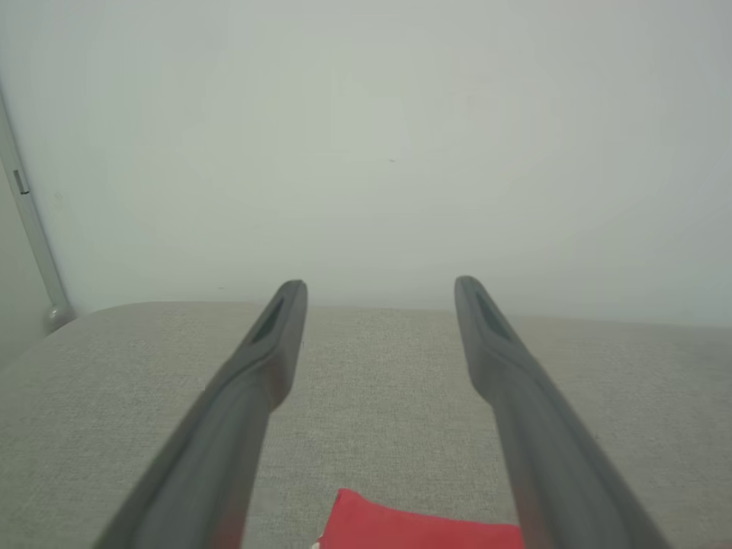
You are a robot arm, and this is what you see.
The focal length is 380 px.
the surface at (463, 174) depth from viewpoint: 21.7 inches
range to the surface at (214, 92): 20.6 inches
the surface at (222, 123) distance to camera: 21.3 inches
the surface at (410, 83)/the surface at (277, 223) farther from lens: the surface at (277, 223)
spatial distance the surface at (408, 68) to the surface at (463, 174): 6.6 inches
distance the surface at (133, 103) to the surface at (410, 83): 15.3 inches
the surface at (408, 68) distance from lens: 19.4 inches
